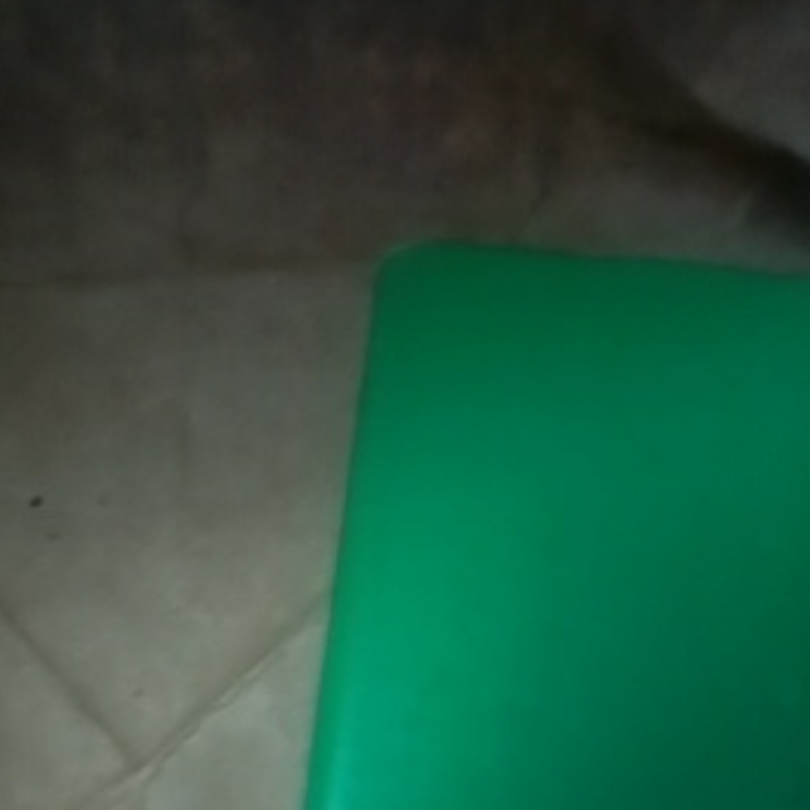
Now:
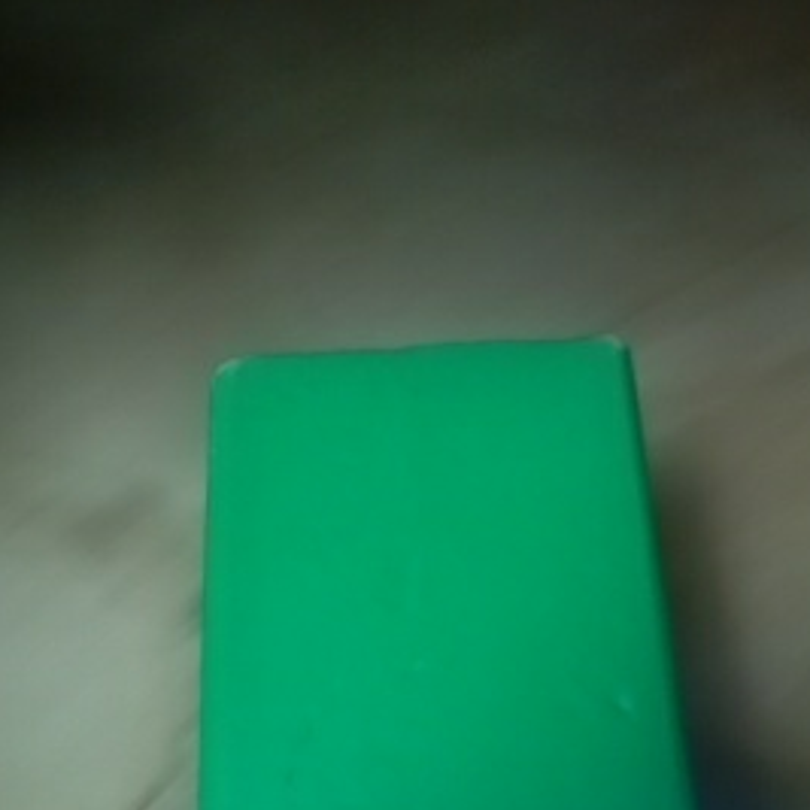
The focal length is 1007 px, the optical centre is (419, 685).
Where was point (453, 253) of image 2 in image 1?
[221, 320]
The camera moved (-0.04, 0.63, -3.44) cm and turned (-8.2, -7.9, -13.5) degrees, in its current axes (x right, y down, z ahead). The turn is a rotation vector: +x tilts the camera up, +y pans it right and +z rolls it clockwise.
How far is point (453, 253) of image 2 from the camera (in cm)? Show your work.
In image 1: (221, 320)
Lens distortion: small
With the camera's turn undone = (221, 320) rotated by (8.2, 7.9, 13.5) degrees = (465, 131)
Parallax in y = 131 − 253 = -122 px
Pixels from centre = 131 − 685 = -554 px
Depth = (focal length × move down − pixels from centre × move ahead) ÷ parallax = (1007 × 0.63 − (-554) × (-3.44)) ÷ (-122) = (634.41 − 1905.76) ÷ (-122) = -1271.35 ÷ (-122) = 10.4 cm
